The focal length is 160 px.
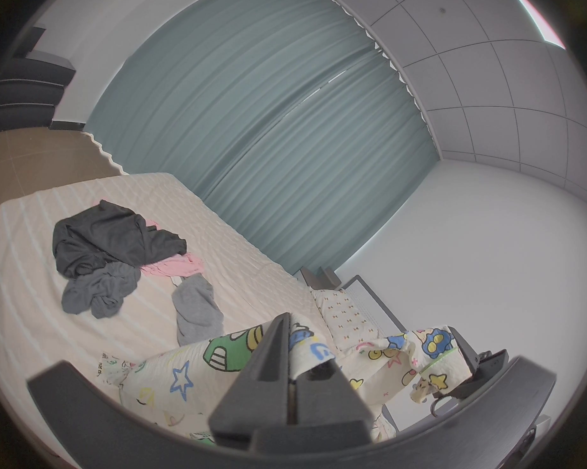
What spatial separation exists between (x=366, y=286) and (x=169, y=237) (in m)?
1.66

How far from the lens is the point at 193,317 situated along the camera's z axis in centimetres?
39.0

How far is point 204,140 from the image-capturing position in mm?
1157

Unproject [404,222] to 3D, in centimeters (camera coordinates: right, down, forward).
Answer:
(129.6, -13.0, 170.3)

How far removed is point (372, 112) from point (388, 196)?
975mm

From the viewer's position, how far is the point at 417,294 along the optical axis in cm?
112.6

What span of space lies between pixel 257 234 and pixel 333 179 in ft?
3.09

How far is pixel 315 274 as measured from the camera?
6.725 feet

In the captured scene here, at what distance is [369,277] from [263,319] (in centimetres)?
129.3

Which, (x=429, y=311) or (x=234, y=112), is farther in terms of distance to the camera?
(x=234, y=112)

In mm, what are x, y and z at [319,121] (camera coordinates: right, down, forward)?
(246, -1028, 1301)

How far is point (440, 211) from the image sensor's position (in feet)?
4.59

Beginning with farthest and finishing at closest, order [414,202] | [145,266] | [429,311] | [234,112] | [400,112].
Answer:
[414,202], [400,112], [234,112], [429,311], [145,266]

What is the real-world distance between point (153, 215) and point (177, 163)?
34.01 inches

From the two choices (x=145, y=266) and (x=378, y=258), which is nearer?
(x=145, y=266)

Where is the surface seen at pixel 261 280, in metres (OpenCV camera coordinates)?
(-0.202, 0.293, 1.017)

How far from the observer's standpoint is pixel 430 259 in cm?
122.9

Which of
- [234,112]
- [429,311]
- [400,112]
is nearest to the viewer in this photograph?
[429,311]

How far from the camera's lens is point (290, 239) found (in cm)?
172.4

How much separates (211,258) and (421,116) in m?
2.69

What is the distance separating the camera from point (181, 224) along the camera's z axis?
29.17 inches

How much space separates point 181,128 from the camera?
106.5cm

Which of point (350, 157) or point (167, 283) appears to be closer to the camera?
point (167, 283)
